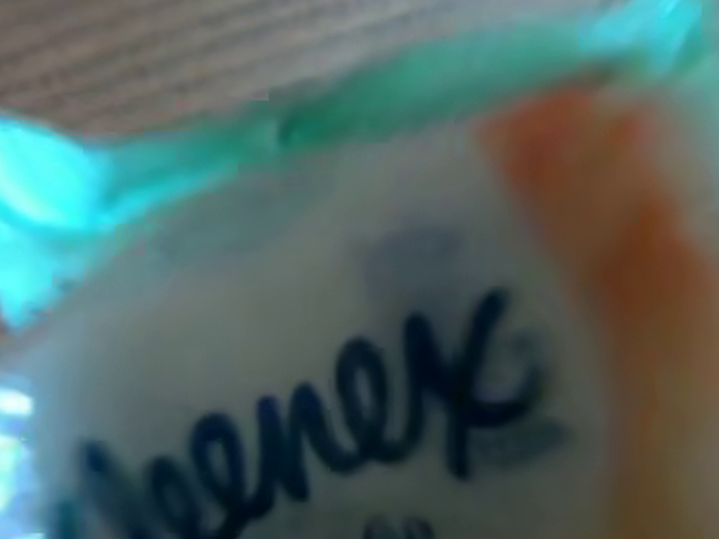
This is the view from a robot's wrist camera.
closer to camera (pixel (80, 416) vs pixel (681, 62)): pixel (681, 62)
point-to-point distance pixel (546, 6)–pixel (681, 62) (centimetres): 3.6
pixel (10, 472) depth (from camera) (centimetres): 19.0
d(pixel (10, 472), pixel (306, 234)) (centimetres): 10.7
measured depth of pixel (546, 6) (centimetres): 14.6
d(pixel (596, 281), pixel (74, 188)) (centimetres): 13.7
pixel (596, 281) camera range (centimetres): 15.6
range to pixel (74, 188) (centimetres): 17.4
